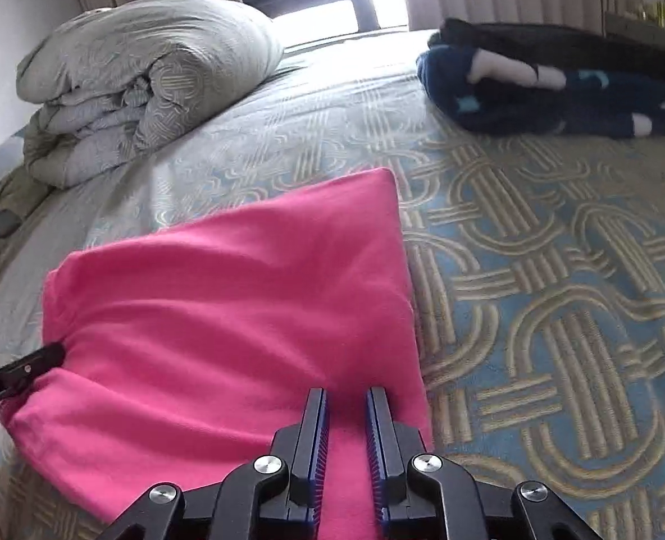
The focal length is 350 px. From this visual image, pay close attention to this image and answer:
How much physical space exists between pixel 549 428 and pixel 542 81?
244 millimetres

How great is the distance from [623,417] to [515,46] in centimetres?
25.7

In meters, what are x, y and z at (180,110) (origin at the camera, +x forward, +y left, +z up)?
(0.533, 0.272, 0.290)

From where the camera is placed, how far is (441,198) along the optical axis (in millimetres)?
207

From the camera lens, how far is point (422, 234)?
18.6 centimetres

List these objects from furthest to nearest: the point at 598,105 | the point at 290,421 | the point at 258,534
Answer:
1. the point at 598,105
2. the point at 290,421
3. the point at 258,534

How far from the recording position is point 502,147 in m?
0.236

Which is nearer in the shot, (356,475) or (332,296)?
(356,475)

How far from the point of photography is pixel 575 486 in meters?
0.075

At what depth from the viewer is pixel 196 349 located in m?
0.146

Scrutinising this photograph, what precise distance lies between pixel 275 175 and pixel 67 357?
0.221m

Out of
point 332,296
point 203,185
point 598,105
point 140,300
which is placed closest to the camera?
point 332,296

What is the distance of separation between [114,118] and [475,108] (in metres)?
0.700

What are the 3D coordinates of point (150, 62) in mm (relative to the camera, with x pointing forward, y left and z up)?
(476, 323, 379)

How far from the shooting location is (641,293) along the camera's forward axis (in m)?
0.114

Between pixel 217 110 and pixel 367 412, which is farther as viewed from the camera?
pixel 217 110

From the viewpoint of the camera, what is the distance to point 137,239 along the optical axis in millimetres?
196

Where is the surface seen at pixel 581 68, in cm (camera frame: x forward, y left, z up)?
(19.7, -20.1, 17.7)

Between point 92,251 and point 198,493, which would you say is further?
point 92,251

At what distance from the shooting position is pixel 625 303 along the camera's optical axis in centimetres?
11.5

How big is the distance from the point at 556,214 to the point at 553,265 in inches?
1.77

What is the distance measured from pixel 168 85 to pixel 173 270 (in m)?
0.500

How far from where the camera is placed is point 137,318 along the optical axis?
0.553 feet
